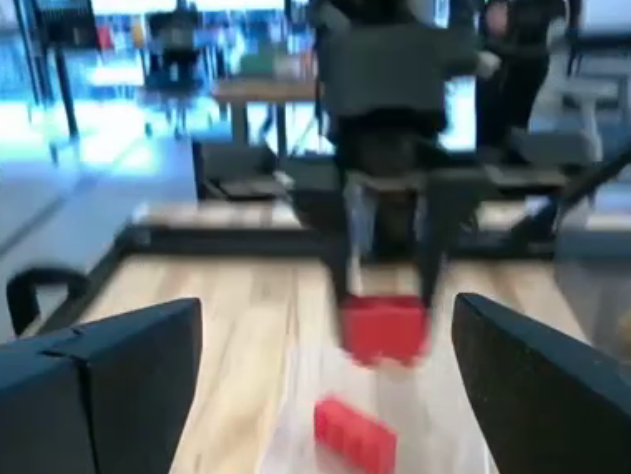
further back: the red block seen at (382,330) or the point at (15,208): the point at (15,208)
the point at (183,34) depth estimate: 12.7 ft
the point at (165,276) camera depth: 2.2 ft
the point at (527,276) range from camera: 2.2 ft
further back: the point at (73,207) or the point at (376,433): the point at (73,207)
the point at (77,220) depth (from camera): 9.5 ft
